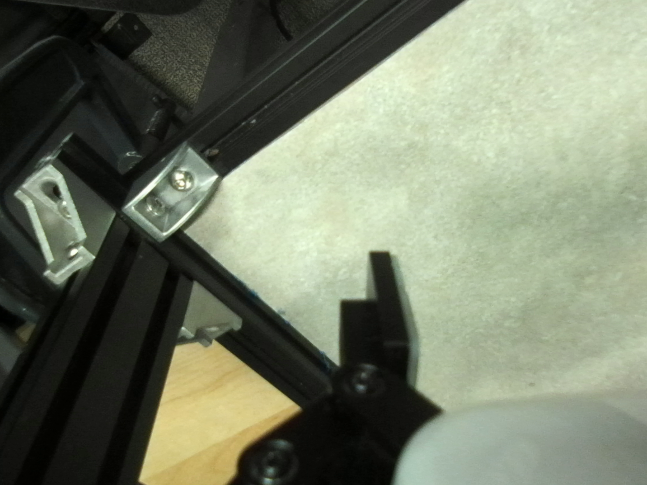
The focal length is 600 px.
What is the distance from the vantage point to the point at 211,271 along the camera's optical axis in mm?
248

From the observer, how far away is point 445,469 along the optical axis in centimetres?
7.3

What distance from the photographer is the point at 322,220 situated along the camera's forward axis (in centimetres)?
24.4

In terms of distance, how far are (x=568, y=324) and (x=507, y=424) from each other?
225 mm

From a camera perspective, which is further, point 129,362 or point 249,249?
point 249,249

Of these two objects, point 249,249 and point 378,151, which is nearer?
point 378,151

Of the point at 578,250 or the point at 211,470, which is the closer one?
the point at 578,250

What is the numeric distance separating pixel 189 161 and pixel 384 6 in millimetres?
88

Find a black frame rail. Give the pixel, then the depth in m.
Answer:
(361, 54), 0.204 m

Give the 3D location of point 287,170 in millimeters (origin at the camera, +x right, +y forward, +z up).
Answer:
(-14, 229, 28)

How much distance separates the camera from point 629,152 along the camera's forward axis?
8.98 inches

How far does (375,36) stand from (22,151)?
0.158 m

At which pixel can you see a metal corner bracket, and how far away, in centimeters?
(172,191), 22.6 centimeters

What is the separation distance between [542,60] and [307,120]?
0.272 feet

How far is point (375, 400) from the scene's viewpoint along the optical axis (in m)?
0.102

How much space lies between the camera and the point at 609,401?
8.1 centimetres

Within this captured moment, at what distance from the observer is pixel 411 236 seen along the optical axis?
0.818ft

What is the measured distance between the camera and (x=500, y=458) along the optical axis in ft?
0.240

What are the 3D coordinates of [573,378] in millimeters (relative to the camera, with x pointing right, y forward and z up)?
(128, 306, -70)
